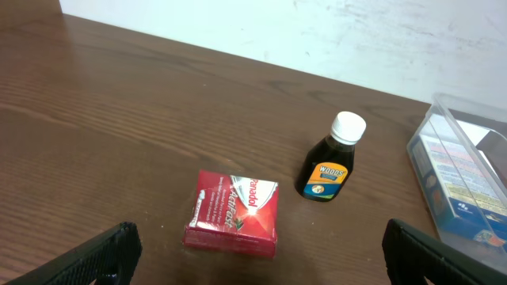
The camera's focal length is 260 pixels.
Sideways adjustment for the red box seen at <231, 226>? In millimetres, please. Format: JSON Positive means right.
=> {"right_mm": -21}
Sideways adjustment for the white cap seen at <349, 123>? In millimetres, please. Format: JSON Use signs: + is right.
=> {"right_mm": 92}
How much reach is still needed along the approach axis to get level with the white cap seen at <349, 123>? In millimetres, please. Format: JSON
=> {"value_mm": 163}
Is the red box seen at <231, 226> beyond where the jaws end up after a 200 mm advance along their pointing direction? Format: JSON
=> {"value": false}
